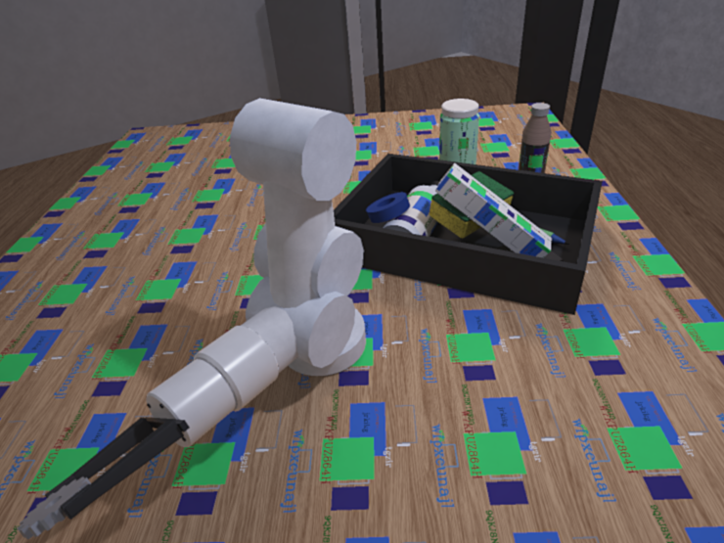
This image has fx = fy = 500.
Estimate the real-world distance between the bottle at (535, 140) and the gear at (50, 510). Measure in inches. About 33.7 in
How far is the jar at (459, 131) from me, looking through this camera, in inches? About 36.6 in
I want to know how far the bottle at (535, 140) is from the camera. Measure in inches. About 35.4 in
how far away is the box at (493, 213) from the camera in this shot
Measure in inches. About 28.5 in
How much distance separates the camera from the point at (365, 487), in inches? About 19.9 in
Is the gear at (50, 510) farther from the camera than the point at (258, 286)? Answer yes or no. No
What depth does the camera see the point at (409, 182) at, in inches? About 38.0 in
Give the depth of the point at (193, 220) relative to the camera. Measure in inches. About 37.7 in
